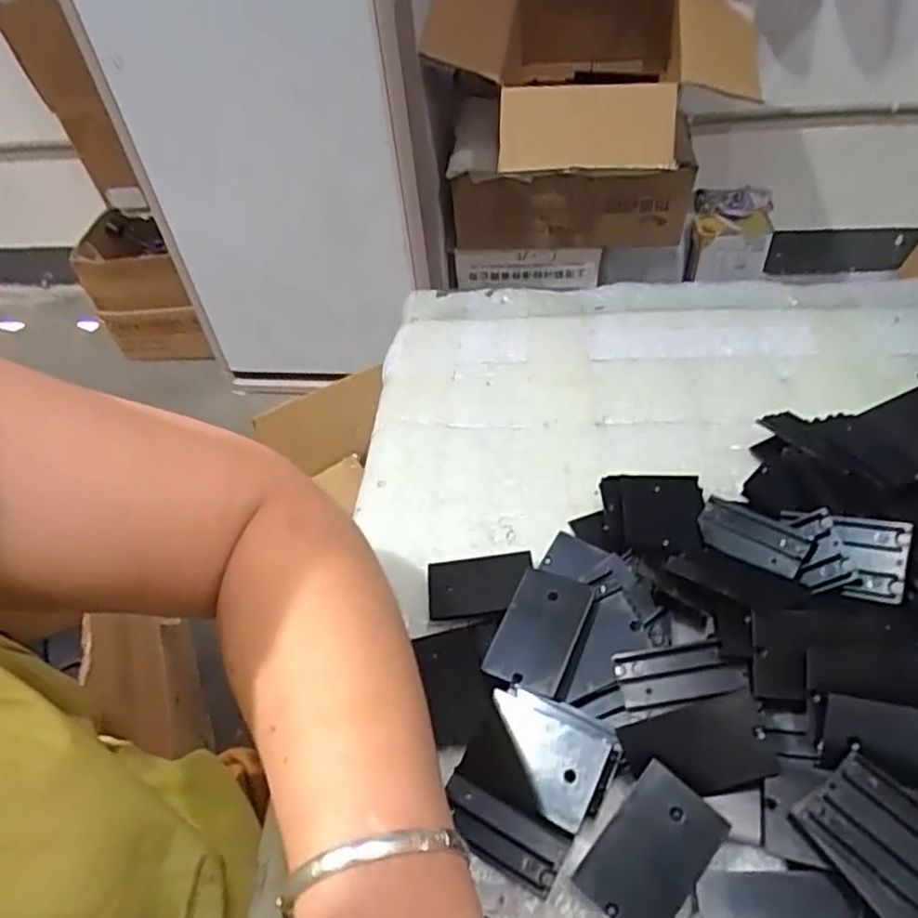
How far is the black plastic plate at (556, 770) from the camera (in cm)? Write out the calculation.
Edge pixels: (494, 689), (618, 753)
Real size ≈ 5.9 cm
Size in the image = √((618 − 494)² + (753 − 689)²) = 140 px
Focal length ≈ 690 px
Distance = focal length × real size ÷ size in the image = 690 × 5.9 ÷ 140 = 29.1 cm
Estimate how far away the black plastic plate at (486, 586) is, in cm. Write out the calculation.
Edge pixels: (427, 579), (532, 565)
Real size ≈ 5.5 cm
Size in the image = √((532 − 427)² + (579 − 565)²) = 106 px
Distance = focal length × real size ÷ size in the image = 690 × 5.5 ÷ 106 = 35.8 cm
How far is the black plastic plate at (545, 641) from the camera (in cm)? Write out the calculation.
Edge pixels: (559, 575), (515, 685)
Real size ≈ 5.5 cm
Size in the image = √((559 − 515)² + (685 − 575)²) = 118 px
Distance = focal length × real size ÷ size in the image = 690 × 5.5 ÷ 118 = 32.2 cm
